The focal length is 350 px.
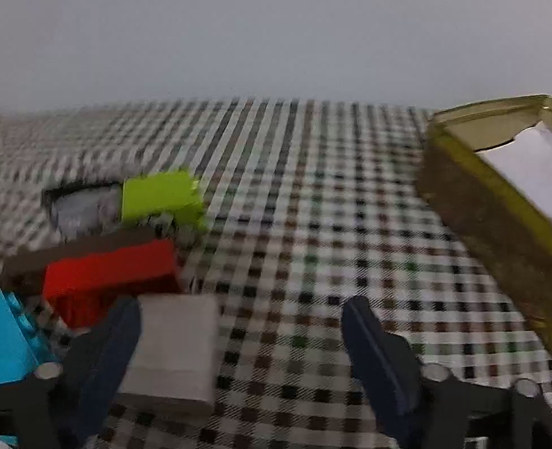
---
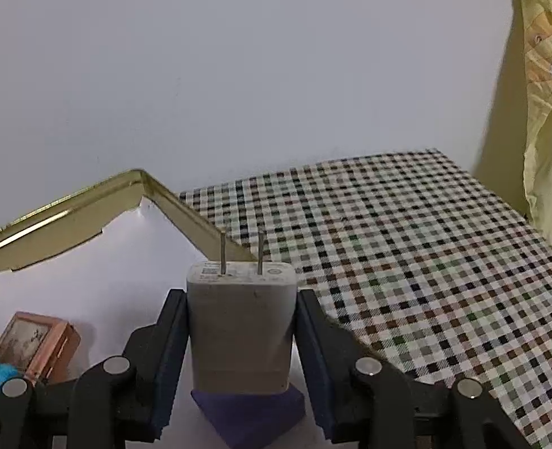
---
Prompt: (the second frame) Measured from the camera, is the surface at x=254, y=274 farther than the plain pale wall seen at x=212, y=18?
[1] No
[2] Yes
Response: 1

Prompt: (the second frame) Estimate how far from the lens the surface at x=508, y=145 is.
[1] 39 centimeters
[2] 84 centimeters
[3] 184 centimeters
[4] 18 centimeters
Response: 1

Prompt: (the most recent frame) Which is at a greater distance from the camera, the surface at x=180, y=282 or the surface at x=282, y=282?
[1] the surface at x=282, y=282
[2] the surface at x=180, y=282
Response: 2

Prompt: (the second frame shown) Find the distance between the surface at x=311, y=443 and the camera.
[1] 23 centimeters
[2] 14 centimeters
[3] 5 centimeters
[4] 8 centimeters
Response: 2

